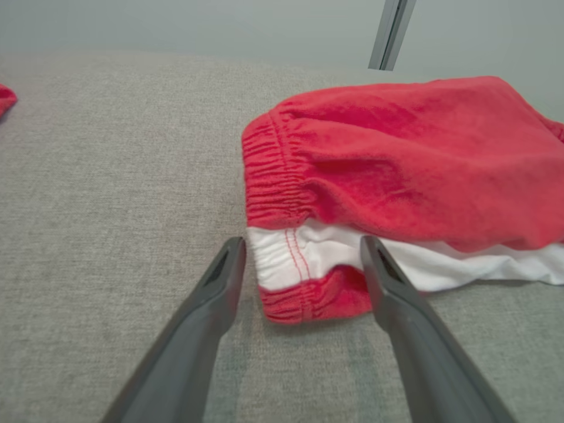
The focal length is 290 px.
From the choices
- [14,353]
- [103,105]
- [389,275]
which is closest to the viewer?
[389,275]

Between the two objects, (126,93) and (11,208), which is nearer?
(11,208)

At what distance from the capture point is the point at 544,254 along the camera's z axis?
0.14m

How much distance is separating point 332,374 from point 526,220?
117 mm

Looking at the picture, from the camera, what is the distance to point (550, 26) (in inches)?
23.47

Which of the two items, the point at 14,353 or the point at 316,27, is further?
the point at 316,27

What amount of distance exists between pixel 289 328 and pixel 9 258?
13.0 centimetres

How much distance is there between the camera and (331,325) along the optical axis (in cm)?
12.2

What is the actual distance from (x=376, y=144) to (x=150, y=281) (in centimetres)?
11.3

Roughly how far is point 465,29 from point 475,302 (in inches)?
28.81

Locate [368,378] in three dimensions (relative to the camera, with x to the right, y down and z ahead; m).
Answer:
(0.035, 0.068, 0.110)

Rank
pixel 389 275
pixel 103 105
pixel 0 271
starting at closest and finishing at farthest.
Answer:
pixel 389 275, pixel 0 271, pixel 103 105

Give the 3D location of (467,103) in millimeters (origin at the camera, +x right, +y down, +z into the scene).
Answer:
(113, -66, 166)

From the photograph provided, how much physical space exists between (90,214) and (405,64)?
2.404ft

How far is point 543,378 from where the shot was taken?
11.1cm

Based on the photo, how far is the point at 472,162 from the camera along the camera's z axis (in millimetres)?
126

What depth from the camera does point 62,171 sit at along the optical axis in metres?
0.17

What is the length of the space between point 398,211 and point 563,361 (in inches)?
4.36

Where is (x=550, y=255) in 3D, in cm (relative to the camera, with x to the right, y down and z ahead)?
(14.2, 2.3, 13.6)

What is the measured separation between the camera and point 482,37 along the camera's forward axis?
61.9 cm

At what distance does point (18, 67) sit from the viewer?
285mm

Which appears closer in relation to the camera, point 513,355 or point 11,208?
point 513,355

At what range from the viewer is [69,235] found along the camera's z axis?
14.5 cm
